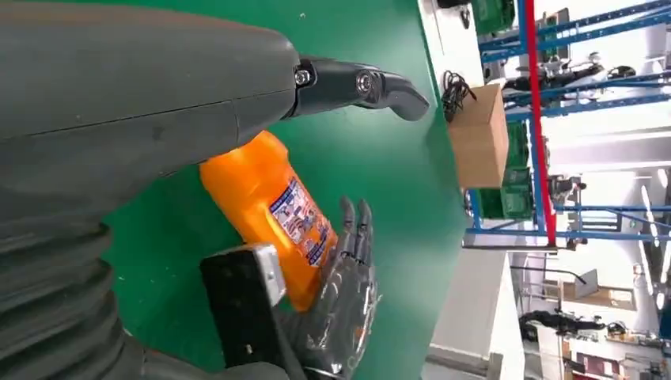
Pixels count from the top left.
Find the depth of pixel 197,268. A rough figure will do.
Close to 32 cm.

Determine the distance from pixel 197,268 to pixel 224,241. A rough figure will do.
4 cm or so.

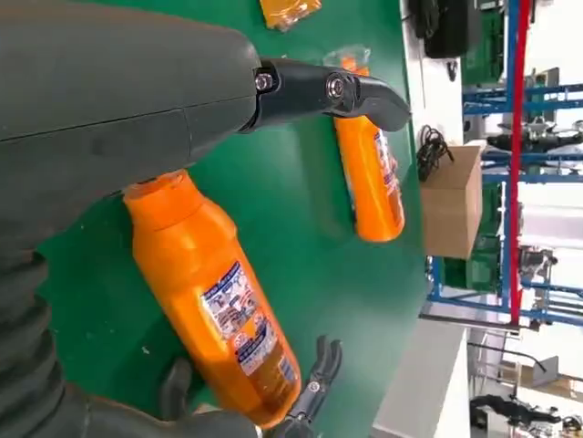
Find the depth of pixel 209,267. A rough figure will do.
Close to 30 cm.

Determine the distance from the cap near 160,197 to pixel 216,312. A rough figure will do.
10 cm or so.

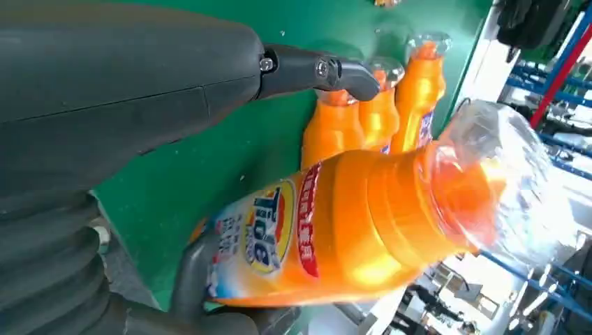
Find the depth of pixel 339,142. A rough figure will do.
Close to 37 cm.

Determine the distance from pixel 315,151 to pixel 294,101. A rough figure will do.
7 cm or so.

